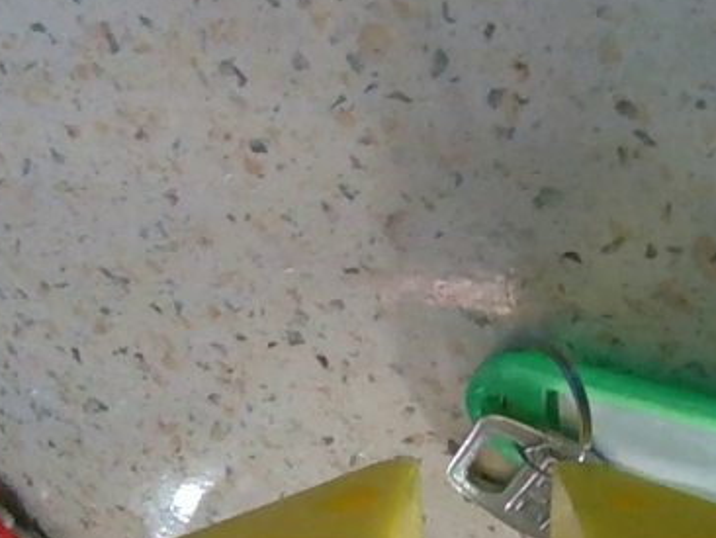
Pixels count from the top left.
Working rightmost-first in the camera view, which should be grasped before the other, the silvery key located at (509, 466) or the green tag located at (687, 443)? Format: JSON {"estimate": "the green tag"}
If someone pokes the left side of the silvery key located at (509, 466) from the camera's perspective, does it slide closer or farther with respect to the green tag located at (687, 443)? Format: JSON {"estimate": "closer"}
